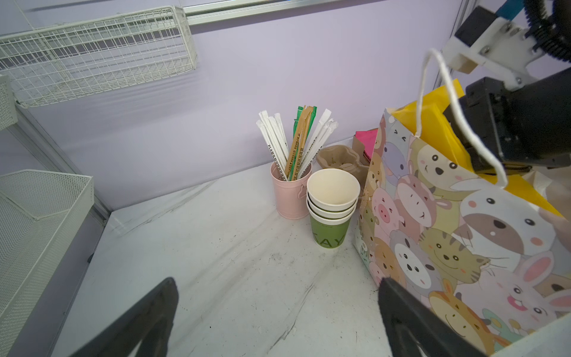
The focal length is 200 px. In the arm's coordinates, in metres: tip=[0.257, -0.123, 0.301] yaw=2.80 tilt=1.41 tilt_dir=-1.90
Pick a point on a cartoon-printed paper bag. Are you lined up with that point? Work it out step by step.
Cartoon-printed paper bag: at (448, 231)
Spot straight below the gripper: below the image
Error right in the image ≈ 0.151 m
Error up in the image ≈ 0.074 m
Image right, in the arm's axes = (cos(yaw), sin(yaw)) = (cos(2.80), sin(2.80)) = (-0.942, 0.335)
Image up, in the arm's axes = (-sin(yaw), cos(yaw)) = (-0.335, -0.942)
Move = error right * image right + error up * image up = 0.151 * (-0.942, 0.335) + 0.074 * (-0.335, -0.942) = (-0.167, -0.019) m
New position = tip + move = (0.257, -0.123) + (-0.167, -0.019) = (0.090, -0.142) m
Length of the move = sqrt((-0.167)^2 + (-0.019)^2) = 0.168 m
Lined up (within 0.02 m)? 0.168 >= 0.02, so no
